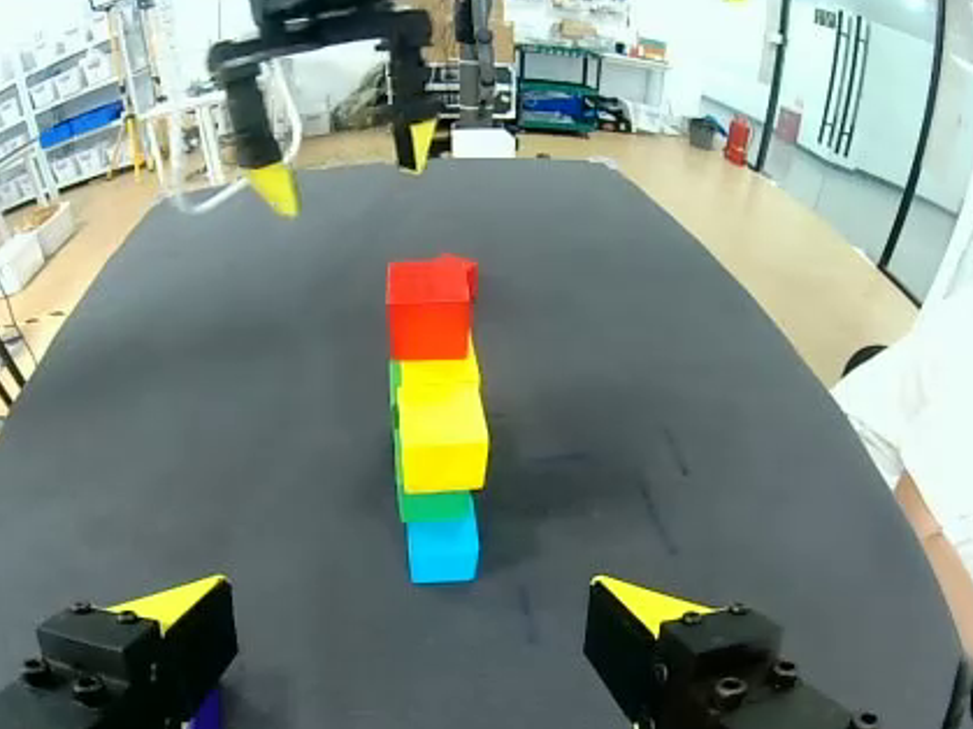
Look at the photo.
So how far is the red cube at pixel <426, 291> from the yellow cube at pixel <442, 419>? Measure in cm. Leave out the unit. 4.8
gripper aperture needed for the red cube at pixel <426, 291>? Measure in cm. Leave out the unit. 3.0
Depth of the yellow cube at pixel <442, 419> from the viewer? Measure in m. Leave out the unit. 0.175
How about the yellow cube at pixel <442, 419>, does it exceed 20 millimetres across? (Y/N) Y
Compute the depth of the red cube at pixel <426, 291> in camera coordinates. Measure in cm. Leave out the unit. 18.0
